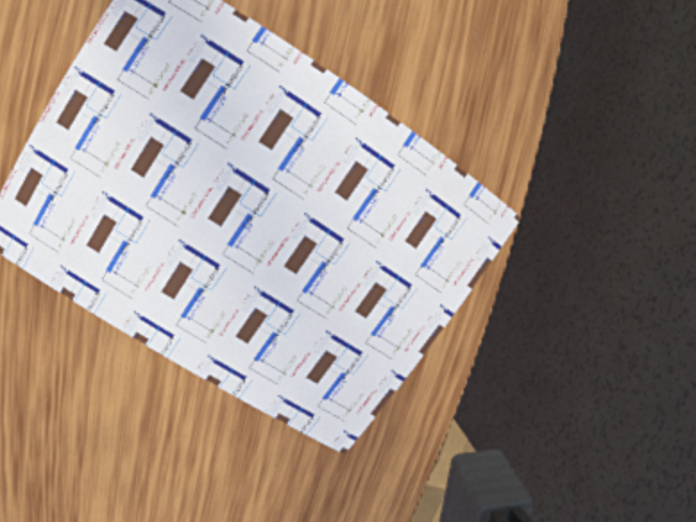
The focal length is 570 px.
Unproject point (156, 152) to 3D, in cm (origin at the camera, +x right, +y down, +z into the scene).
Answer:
(-11.4, -6.6, 32.2)

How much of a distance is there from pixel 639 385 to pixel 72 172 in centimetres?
65.7

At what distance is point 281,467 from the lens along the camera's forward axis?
0.393 metres

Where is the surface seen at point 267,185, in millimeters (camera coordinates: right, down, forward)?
(-49, -46, 340)

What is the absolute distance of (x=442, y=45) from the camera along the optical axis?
339 millimetres

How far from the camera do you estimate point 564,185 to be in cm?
88.8

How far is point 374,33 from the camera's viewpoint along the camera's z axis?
0.329 meters

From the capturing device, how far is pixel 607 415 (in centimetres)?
67.8

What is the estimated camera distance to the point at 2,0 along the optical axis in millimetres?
277

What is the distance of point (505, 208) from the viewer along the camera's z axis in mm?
374

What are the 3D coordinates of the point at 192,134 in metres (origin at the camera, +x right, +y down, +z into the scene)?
(-0.092, -0.076, 0.323)

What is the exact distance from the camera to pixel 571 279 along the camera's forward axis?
826 millimetres

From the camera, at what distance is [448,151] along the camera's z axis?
0.357 m
